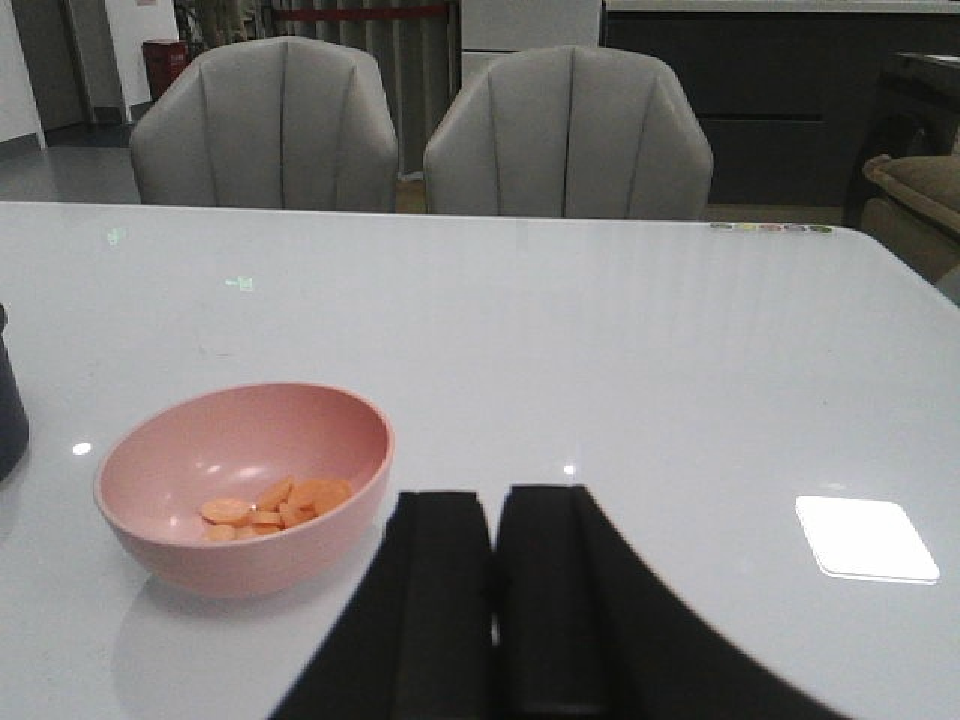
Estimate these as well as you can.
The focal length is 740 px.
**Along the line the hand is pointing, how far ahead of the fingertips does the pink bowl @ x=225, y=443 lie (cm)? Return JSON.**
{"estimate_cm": 25.9}

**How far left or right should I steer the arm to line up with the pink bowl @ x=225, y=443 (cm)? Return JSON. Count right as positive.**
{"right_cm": -14.1}

